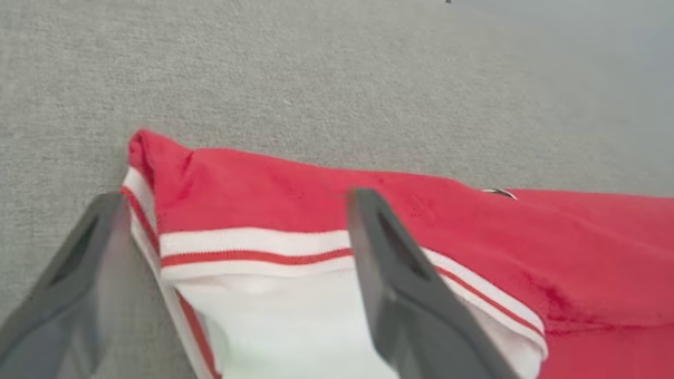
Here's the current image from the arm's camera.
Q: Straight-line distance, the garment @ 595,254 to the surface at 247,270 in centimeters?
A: about 19.1 cm
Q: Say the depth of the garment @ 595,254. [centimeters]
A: about 29.3 cm
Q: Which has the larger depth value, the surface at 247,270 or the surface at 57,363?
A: the surface at 247,270
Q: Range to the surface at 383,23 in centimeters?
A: about 39.1 cm
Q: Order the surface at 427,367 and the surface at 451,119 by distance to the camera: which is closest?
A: the surface at 427,367
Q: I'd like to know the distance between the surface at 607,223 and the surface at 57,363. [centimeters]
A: about 32.0 cm
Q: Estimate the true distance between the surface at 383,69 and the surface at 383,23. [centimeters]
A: about 6.5 cm
